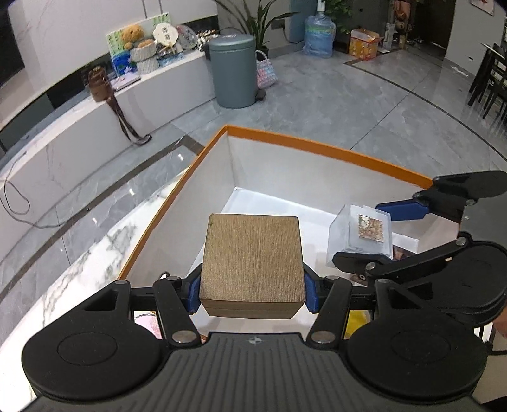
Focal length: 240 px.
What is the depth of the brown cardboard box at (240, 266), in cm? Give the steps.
Real size ≈ 5.5 cm
Edge pixels: (202, 265), (303, 268)
Size in pixels = √((303 - 202)² + (268 - 265)²) = 101 px
Distance = focal length · real size / size in pixels = 240 · 5.5 / 101 = 13.1 cm
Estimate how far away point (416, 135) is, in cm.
108.1
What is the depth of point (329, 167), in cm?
25.5
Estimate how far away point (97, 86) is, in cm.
80.0
